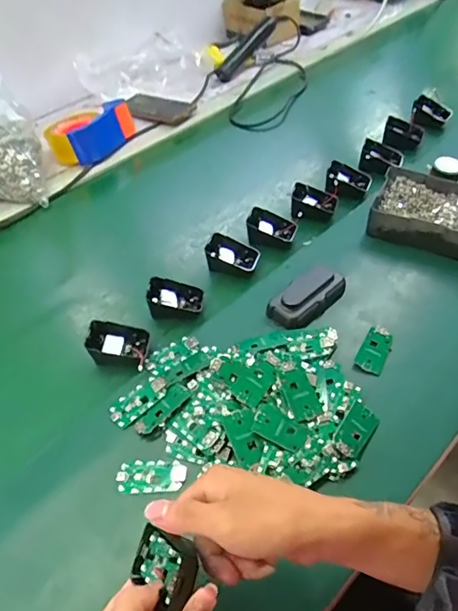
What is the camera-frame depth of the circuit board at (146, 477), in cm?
45.6
